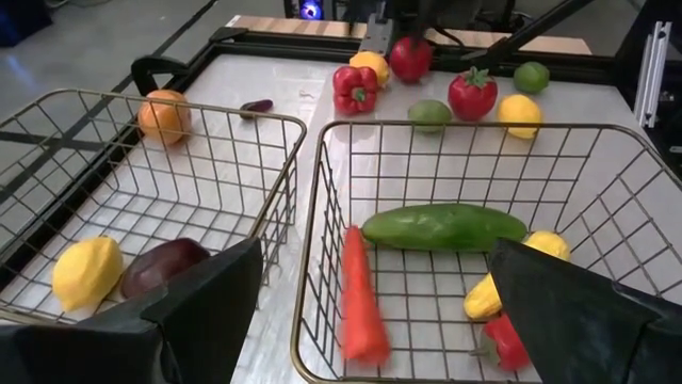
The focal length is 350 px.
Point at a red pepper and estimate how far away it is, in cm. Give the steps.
Location: (356, 81)
Edge pixels: (355, 68), (355, 113)
Span in pixels = 113 - 68 = 45 px
True span ≈ 6.5 cm
Distance from the camera = focal length * true span / span in pixels = 350 * 6.5 / 45 = 50.6 cm
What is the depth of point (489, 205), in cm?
42.1
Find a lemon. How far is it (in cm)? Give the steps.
Location: (88, 268)
Edge pixels: (78, 242), (96, 303)
Span in pixels = sqrt((96 - 78)^2 + (303 - 242)^2) = 64 px
True span ≈ 5.9 cm
Distance from the camera = focal length * true span / span in pixels = 350 * 5.9 / 64 = 32.3 cm
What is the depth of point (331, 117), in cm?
54.1
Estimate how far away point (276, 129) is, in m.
0.52
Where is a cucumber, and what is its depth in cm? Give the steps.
Location: (437, 227)
Edge pixels: (362, 227), (525, 227)
Span in pixels = 525 - 362 = 163 px
True span ≈ 16.4 cm
Distance from the camera = focal length * true span / span in pixels = 350 * 16.4 / 163 = 35.2 cm
